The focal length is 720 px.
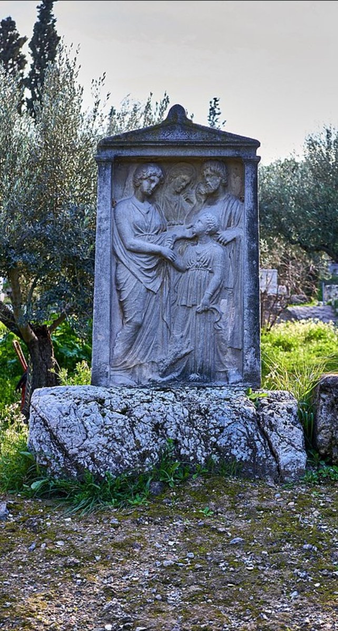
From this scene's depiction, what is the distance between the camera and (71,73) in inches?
387

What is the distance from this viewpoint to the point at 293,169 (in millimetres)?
15414

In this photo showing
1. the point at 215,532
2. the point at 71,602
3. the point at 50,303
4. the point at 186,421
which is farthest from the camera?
the point at 50,303

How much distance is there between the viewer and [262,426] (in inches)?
234

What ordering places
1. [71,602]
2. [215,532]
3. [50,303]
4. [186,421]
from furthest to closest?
[50,303] > [186,421] > [215,532] > [71,602]

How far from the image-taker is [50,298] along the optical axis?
8.85 m

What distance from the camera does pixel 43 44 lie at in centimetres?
1409

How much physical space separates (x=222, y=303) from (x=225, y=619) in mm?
3243

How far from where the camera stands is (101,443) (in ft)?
18.9

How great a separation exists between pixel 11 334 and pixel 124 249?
609 cm

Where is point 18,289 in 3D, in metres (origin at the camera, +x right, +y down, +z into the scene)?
(-1.92, -0.33, 9.23)

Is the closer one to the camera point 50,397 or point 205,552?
point 205,552

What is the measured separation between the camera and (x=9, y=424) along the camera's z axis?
8062mm

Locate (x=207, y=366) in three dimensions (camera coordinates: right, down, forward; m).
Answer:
(0.35, 0.48, 6.69)

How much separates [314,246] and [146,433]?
9.05 meters

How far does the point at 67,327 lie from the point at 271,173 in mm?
6220

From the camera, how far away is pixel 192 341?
6691 millimetres

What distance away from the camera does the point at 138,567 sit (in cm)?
455

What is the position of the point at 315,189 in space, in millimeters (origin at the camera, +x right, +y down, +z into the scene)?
(2797, -2414, 13836)

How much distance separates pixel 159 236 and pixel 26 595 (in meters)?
3.53

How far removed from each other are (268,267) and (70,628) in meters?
12.9

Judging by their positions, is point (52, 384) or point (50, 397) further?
point (52, 384)

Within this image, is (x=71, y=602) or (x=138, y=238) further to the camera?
(x=138, y=238)
